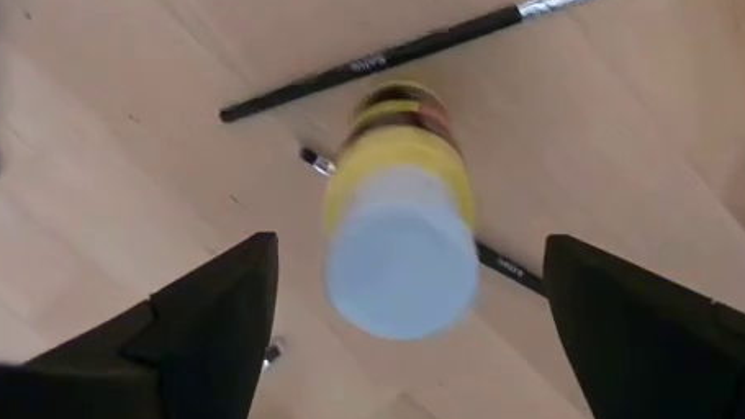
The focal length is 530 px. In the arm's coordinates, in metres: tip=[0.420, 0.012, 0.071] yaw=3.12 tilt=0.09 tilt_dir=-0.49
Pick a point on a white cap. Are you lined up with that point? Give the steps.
White cap: pixel (400, 239)
Spot straight below the gripper: (419, 256)
Gap right in the picture ≈ -0.004 m
Gap up in the picture ≈ 0.013 m
Picture right, in the arm's axes = (cos(yaw), sin(yaw)) = (cos(3.12), sin(3.12)) = (-1.000, 0.022)
Picture up, in the arm's axes = (-sin(yaw), cos(yaw)) = (-0.022, -1.000)
Move = gap right × picture right + gap up × picture up = -0.004 × (-1.000, 0.022) + 0.013 × (-0.022, -1.000) = (0.004, -0.013) m
Target = tip + move = (0.420, 0.012) + (0.004, -0.013) = (0.424, -0.001) m
Distance to move = √(0.004² + (-0.013)²) = 0.014 m
Lined up (within 0.02 m)? 0.014 < 0.02, so yes
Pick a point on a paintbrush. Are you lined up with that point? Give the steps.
Paintbrush: pixel (423, 45)
Spot straight below the gripper: (419, 256)
Gap right in the picture ≈ 0.000 m
Gap up in the picture ≈ 0.035 m
Picture right, in the arm's axes = (cos(yaw), sin(yaw)) = (cos(3.12), sin(3.12)) = (-1.000, 0.022)
Picture up, in the arm's axes = (-sin(yaw), cos(yaw)) = (-0.022, -1.000)
Move = gap right × picture right + gap up × picture up = 0.000 × (-1.000, 0.022) + 0.035 × (-0.022, -1.000) = (-0.001, -0.035) m
Target = tip + move = (0.420, 0.012) + (-0.001, -0.035) = (0.419, -0.023) m
Distance to move = √((-0.001)² + (-0.035)²) = 0.035 m
Lined up (within 0.02 m)? 0.035 ≥ 0.02, so no
